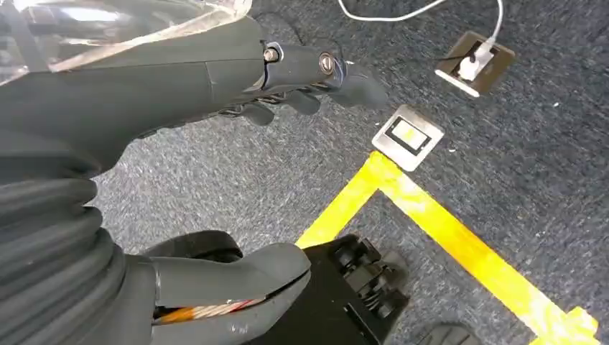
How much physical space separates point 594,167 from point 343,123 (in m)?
0.510

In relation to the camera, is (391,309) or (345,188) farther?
(345,188)

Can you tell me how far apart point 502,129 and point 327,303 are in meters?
0.604

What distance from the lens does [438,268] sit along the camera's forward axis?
25.28 inches

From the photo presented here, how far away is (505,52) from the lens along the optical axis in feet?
2.206

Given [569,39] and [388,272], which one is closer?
[388,272]

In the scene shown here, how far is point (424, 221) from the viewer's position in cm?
66.8

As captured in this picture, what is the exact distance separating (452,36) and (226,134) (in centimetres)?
63.1

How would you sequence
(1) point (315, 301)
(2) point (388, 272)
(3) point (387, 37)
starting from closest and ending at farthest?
(1) point (315, 301) < (2) point (388, 272) < (3) point (387, 37)

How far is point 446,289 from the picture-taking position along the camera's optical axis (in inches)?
24.82

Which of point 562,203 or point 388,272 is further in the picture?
point 562,203

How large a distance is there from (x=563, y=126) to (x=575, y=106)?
1.84 inches

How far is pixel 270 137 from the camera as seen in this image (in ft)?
2.733

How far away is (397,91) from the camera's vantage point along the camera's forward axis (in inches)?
29.12

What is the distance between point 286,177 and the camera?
2.616ft

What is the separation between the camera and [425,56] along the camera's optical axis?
731mm

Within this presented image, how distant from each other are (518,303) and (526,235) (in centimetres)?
13.1

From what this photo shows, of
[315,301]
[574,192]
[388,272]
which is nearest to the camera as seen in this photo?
[315,301]

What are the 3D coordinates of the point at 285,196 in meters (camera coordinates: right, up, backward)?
(-0.068, -0.047, -0.788)

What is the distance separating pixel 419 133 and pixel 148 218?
31.40 inches

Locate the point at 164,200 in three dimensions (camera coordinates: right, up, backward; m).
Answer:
(-0.440, -0.068, -0.915)

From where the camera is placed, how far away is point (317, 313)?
0.218 metres

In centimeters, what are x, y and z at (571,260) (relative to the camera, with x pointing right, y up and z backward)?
(48.3, -15.4, -57.1)
